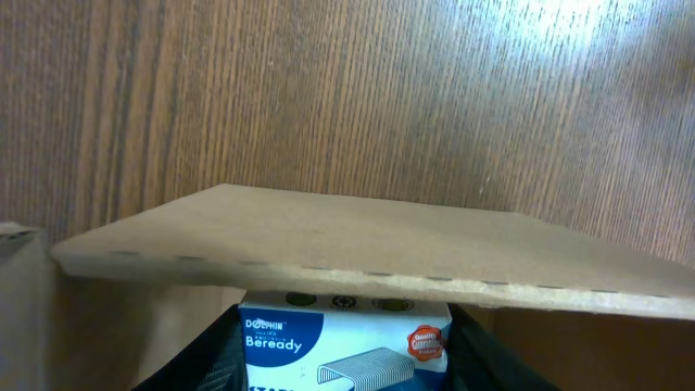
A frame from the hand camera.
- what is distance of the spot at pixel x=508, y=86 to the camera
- ~0.155 metres
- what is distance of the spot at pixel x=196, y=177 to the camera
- ~0.151 metres
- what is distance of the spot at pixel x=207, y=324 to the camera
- ~0.140 metres
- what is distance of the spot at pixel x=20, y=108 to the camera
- ~0.143 metres
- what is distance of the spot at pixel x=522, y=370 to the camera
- ~0.060 metres
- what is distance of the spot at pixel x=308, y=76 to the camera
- ~0.149 metres
